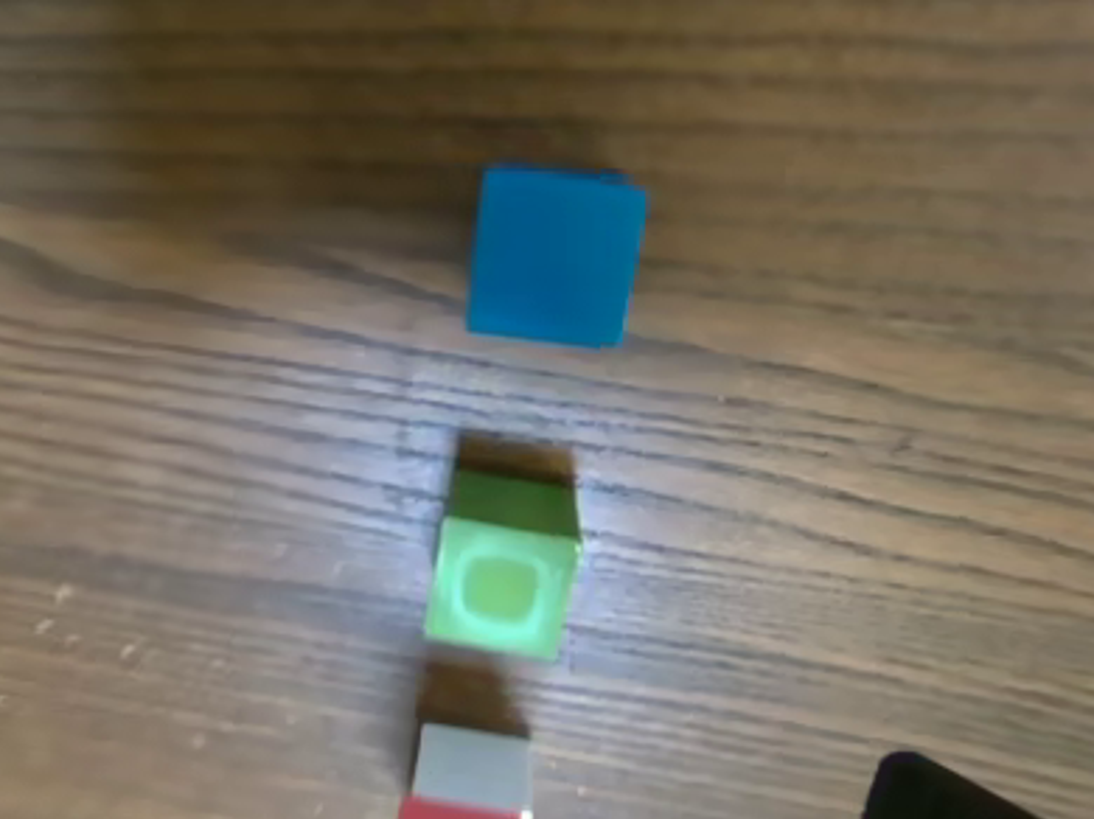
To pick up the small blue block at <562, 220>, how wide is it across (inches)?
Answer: Close to 1.0 inches.
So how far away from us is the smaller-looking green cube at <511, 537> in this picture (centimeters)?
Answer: Estimated at 16.6 centimeters.
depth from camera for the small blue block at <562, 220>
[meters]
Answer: I'd say 0.145 meters.
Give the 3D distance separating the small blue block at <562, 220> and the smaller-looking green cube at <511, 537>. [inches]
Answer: Close to 2.2 inches.
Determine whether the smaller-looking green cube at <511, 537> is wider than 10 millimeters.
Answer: yes
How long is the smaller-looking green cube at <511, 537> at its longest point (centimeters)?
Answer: I'd guess 3.5 centimeters.
